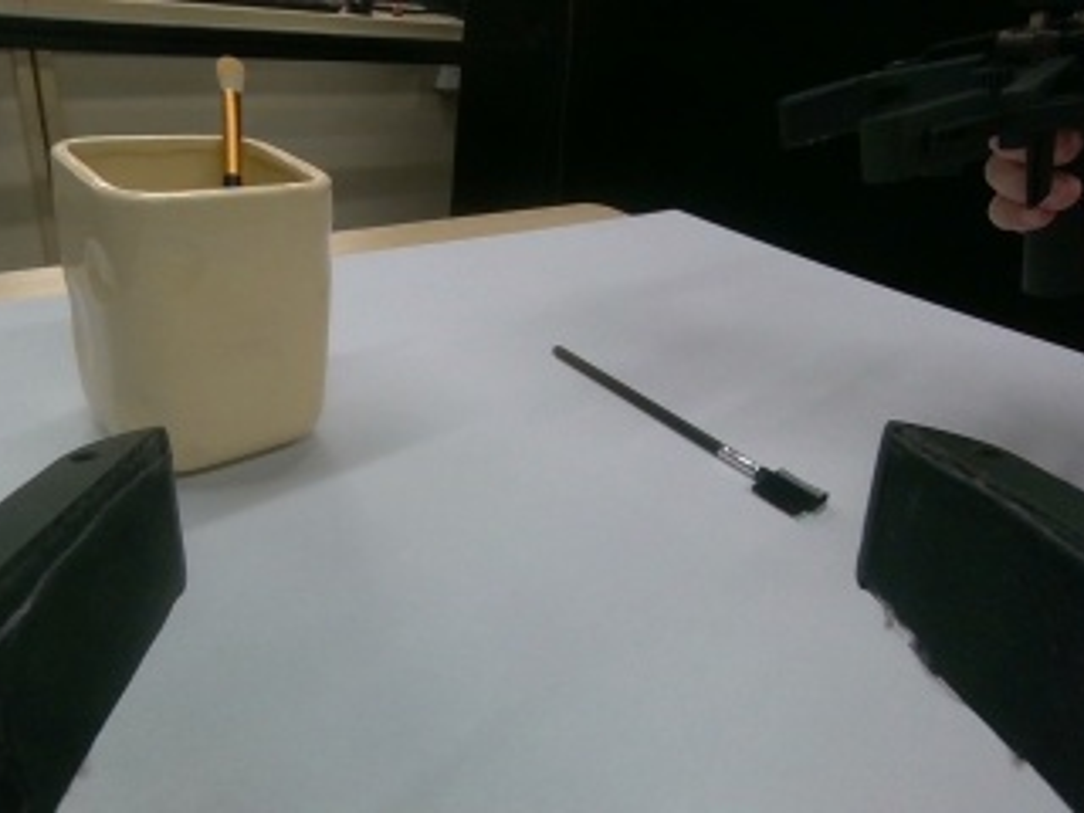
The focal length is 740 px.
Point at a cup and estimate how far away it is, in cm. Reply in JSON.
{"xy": [198, 296], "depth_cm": 24.4}
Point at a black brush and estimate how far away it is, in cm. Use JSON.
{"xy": [692, 435], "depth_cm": 35.2}
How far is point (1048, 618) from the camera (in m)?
0.063
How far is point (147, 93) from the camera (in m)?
1.374
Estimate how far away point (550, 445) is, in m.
0.333
